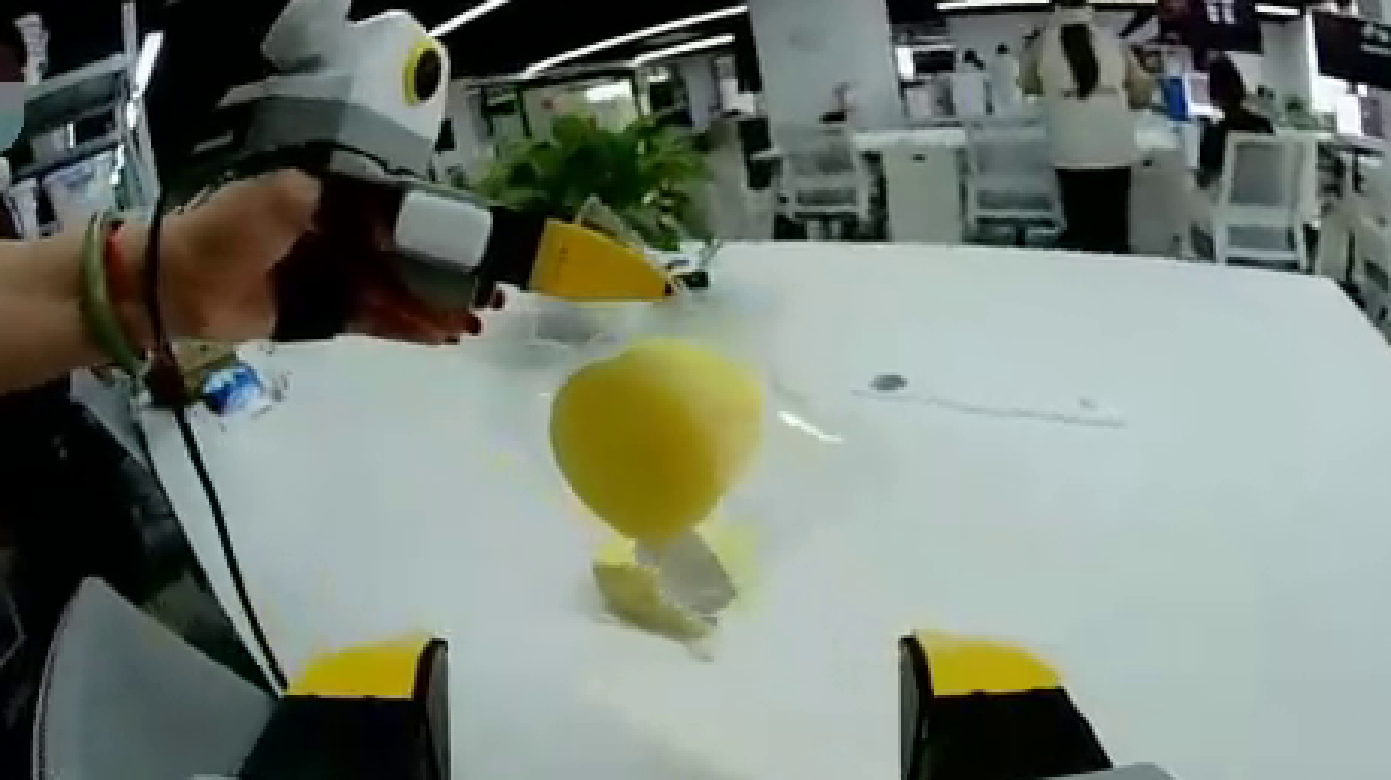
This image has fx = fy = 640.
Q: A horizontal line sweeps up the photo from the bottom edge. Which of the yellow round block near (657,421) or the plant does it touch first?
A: the yellow round block
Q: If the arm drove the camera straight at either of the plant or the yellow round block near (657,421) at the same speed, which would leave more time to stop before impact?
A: the plant
